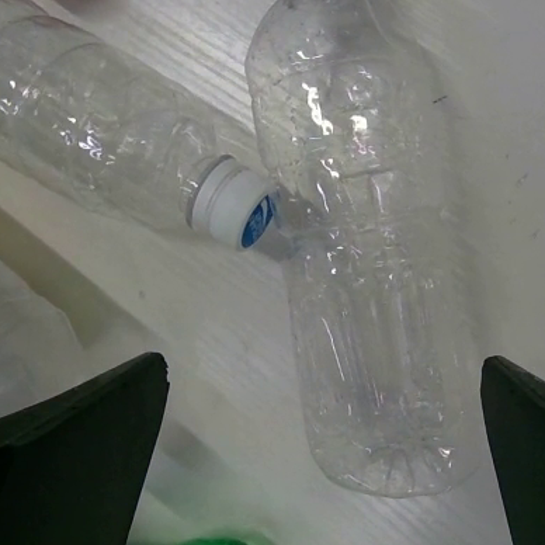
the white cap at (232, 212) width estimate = 29 mm
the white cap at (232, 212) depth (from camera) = 202 mm
